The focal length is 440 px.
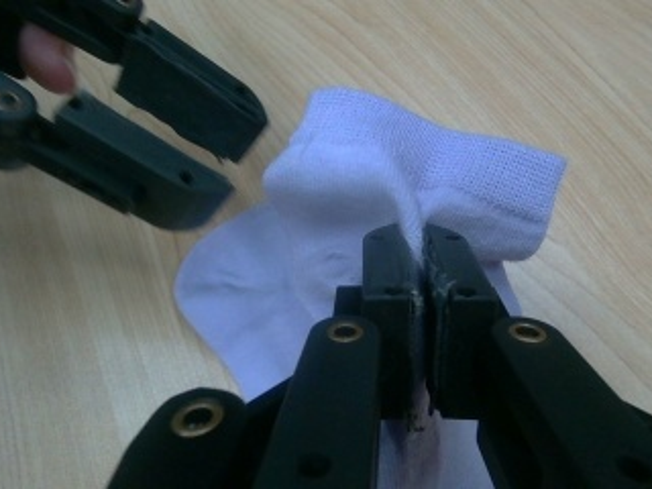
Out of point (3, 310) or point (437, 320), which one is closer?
point (437, 320)

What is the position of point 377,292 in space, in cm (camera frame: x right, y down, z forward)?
(0.9, 0.8, 7.6)

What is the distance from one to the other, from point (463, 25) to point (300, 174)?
0.193 m

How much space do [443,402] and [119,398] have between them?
0.131 meters

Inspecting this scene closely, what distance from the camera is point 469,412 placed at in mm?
77

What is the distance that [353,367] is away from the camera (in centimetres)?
6.3

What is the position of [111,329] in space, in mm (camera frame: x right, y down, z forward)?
(-82, 33, 178)

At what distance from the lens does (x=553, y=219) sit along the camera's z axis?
177 millimetres

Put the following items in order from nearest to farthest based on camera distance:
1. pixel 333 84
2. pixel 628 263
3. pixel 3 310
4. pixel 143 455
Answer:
pixel 143 455 → pixel 628 263 → pixel 3 310 → pixel 333 84

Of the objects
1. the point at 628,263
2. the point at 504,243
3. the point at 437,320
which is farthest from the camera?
the point at 628,263

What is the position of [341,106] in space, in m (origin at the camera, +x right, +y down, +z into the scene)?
(0.004, -0.030, 0.097)

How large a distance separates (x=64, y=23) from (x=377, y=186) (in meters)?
0.118

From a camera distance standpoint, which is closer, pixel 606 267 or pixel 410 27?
pixel 606 267

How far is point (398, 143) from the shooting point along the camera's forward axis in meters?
0.098

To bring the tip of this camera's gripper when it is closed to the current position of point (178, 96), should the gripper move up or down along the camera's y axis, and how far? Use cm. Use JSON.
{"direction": "up", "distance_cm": 6.1}

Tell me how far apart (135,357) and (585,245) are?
180mm

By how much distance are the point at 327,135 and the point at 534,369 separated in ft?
0.207

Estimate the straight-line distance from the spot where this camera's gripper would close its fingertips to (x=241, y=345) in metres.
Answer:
0.080

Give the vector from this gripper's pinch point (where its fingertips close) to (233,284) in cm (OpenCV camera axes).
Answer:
(-5.5, 0.9, 6.5)

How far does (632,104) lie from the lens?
0.200 m

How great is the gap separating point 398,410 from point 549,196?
5.7 cm

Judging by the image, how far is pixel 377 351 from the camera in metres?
0.066

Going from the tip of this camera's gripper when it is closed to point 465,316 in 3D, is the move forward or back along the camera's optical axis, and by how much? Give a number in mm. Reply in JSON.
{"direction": "back", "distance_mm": 38}

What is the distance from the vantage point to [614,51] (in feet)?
0.712

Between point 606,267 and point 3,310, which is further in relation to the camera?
point 3,310

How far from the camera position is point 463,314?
0.073 meters

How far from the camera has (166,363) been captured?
169mm
